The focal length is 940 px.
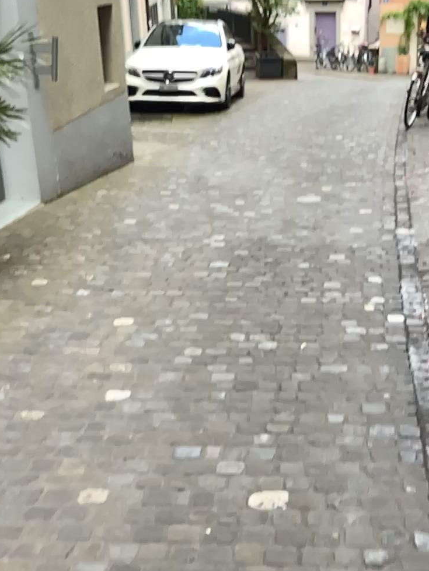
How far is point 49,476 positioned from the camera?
10.1 feet

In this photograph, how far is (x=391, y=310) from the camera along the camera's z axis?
4534 millimetres

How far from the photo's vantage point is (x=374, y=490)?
293cm

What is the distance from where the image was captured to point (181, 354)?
13.4ft

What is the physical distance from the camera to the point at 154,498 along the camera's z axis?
9.60 feet

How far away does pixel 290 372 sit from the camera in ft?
12.8

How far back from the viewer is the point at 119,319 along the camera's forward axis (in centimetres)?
454

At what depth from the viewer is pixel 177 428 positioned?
3.41m
